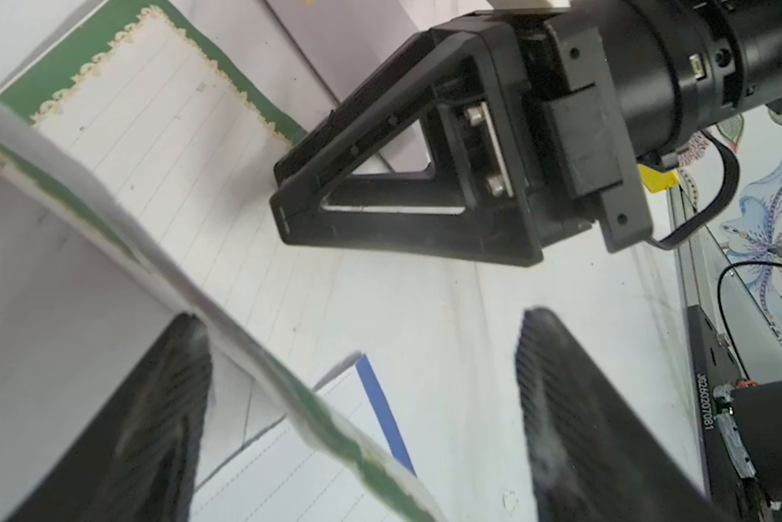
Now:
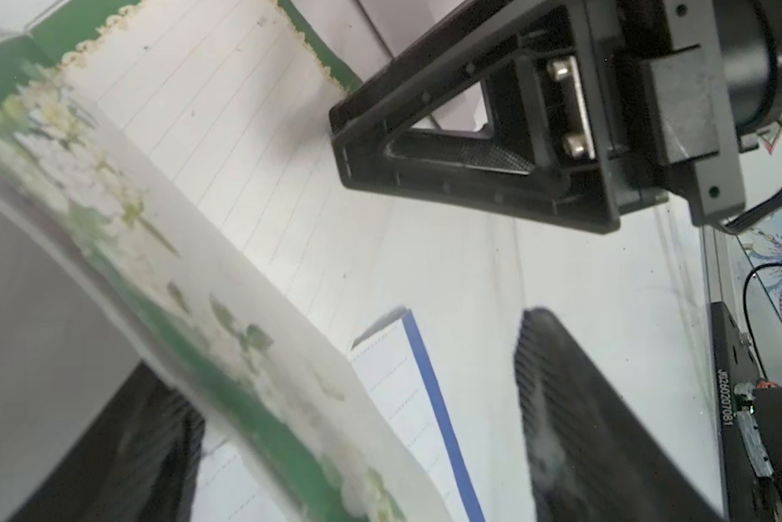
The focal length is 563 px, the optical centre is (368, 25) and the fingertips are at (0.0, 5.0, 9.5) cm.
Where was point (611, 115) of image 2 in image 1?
[525, 153]
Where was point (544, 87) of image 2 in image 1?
[463, 131]
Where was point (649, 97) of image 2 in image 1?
[554, 136]
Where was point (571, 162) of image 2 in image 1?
[493, 201]
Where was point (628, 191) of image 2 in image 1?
[550, 223]
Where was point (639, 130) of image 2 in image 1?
[551, 167]
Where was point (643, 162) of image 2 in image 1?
[559, 195]
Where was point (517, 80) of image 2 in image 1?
[443, 125]
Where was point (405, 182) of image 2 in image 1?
[341, 234]
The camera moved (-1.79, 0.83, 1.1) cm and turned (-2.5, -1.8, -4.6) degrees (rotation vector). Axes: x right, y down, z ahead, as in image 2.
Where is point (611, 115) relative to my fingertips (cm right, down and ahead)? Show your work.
Match in image 1: (525, 153)
Lens distortion: small
Corrected for the turn = (525, 153) rotated by (2.5, 1.8, 4.6) degrees = (533, 141)
Disparity in x = 533 − 611 = -78 px
Pixels from centre = 533 − 368 = 165 px
Depth = (focal length × move right − pixels from centre × move ahead) ÷ disparity = (563 × (-1.79) − 165 × 1.1) ÷ (-78) = (-1007.77 − 181.5) ÷ (-78) = -1189.27 ÷ (-78) = 15.2 cm
Right of the camera = (x − centre x) × depth ÷ focal length = (611 − 368) × 15.2 ÷ 563 = 6.6 cm
Down from the camera = (y − centre y) × depth ÷ focal length = (115 − 25) × 15.2 ÷ 563 = 2.4 cm
Offset = (right, down, depth) − fingertips = (6.6, 2.4, 15.2) − (0.0, 5.0, 9.5) = (6.6, -2.6, 5.7) cm
If I closed now, would that point be between the fingertips? no
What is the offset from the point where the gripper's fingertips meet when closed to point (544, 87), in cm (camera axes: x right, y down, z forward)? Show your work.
Match in image 1: (463, 131)
Lens distortion: small
Corrected for the turn = (463, 131) rotated by (2.5, 1.8, 4.6) degrees = (473, 114)
Disparity in x = 473 − 544 = -71 px
Pixels from centre = 473 − 368 = 105 px
Depth = (focal length × move right − pixels from centre × move ahead) ÷ disparity = (563 × (-1.79) − 105 × 1.1) ÷ (-71) = (-1007.77 − 115.5) ÷ (-71) = -1123.27 ÷ (-71) = 15.8 cm
Right of the camera ≈ 5.0 cm
Down from the camera ≈ 1.6 cm
Offset = (right, down, depth) − fingertips = (5.0, 1.6, 15.8) − (0.0, 5.0, 9.5) = (5.0, -3.4, 6.3) cm
If I closed now, would that point be between the fingertips? no
